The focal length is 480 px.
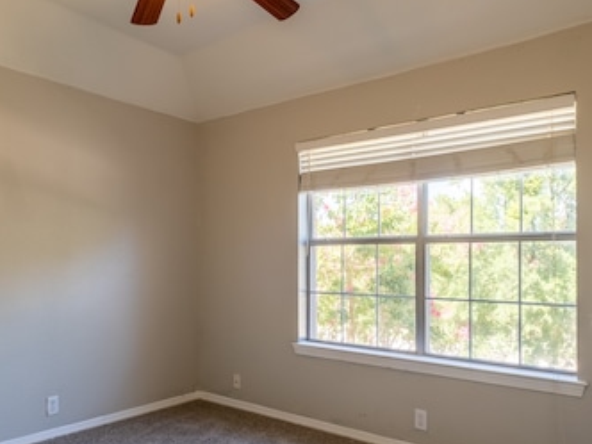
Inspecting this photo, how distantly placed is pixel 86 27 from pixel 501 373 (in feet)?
11.3

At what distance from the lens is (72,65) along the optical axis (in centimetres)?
348

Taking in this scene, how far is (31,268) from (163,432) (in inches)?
58.4

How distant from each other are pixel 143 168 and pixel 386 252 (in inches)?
82.7

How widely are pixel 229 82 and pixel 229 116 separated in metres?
0.36

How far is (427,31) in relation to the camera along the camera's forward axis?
2.95 meters

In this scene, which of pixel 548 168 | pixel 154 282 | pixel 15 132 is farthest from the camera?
pixel 154 282

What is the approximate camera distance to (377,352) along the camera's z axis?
3253 millimetres

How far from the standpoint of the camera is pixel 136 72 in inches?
149

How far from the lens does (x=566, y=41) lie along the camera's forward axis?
2.64m

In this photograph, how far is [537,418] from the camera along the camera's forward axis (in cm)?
254

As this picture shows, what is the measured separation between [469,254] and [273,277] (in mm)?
1542

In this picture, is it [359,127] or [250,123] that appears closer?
[359,127]

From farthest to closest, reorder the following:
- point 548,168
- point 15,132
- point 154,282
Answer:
point 154,282, point 15,132, point 548,168

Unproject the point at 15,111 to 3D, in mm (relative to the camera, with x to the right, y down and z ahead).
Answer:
(-1884, -724, 3284)

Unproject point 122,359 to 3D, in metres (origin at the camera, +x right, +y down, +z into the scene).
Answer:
(-1.38, 1.10, 3.71)

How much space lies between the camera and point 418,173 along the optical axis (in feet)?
10.3

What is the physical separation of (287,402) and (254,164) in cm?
194

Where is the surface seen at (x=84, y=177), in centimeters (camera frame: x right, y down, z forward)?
(-158, -32, 360)

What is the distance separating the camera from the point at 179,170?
428 centimetres

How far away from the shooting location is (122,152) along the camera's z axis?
152 inches

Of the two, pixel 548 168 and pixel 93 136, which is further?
pixel 93 136

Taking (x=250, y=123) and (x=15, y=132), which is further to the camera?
(x=250, y=123)
